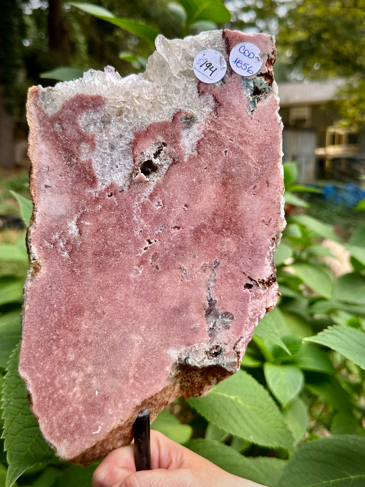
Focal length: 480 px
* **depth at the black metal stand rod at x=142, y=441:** 26.9 centimetres
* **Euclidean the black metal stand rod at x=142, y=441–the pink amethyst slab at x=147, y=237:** 11.4 centimetres
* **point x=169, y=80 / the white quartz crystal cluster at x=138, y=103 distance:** 2.4 centimetres
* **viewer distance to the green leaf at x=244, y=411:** 33.0 centimetres
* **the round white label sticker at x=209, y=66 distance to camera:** 28.8 centimetres
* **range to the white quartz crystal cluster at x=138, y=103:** 28.3 centimetres
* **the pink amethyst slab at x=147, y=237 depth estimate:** 27.9 centimetres
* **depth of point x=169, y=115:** 28.6 centimetres
